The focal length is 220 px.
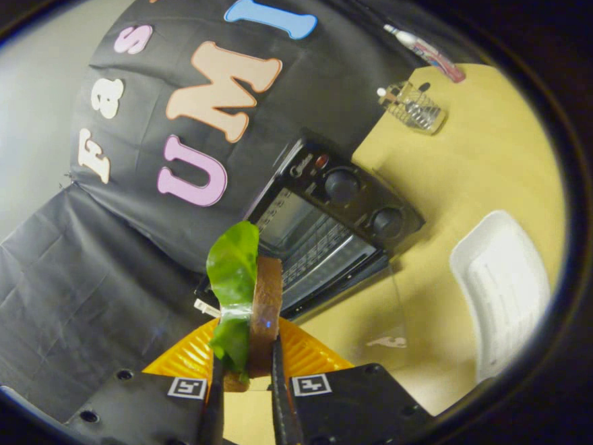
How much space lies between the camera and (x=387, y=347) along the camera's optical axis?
20.0cm

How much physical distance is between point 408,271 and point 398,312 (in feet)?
0.200

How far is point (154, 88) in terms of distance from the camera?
1.779 feet

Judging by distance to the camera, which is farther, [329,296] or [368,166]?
[368,166]

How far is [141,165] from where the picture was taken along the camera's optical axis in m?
0.752

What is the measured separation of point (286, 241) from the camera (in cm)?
50.6

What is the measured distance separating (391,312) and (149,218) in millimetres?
1080

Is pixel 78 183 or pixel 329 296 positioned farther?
pixel 78 183

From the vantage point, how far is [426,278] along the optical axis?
22.1 cm

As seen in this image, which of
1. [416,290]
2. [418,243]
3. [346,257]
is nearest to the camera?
[416,290]

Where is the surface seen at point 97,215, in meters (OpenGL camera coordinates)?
(-1.040, 0.063, -0.820)

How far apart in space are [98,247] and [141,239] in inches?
9.45

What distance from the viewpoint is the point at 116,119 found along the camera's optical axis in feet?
2.016

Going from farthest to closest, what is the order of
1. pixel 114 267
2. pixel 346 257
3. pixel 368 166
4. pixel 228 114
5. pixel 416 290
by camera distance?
pixel 114 267, pixel 228 114, pixel 368 166, pixel 346 257, pixel 416 290

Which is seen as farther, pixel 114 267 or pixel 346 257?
pixel 114 267

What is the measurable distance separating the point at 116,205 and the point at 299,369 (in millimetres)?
1236

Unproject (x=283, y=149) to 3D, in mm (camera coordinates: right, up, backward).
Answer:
(-34, 275, -690)

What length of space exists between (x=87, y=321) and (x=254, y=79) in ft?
4.222

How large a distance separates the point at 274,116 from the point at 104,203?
3.377ft

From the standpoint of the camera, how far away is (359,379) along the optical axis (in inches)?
2.35

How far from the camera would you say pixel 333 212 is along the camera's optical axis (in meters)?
0.245

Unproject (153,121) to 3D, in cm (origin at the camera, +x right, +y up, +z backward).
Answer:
(-51.5, 46.1, -63.0)

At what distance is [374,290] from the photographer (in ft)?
0.936
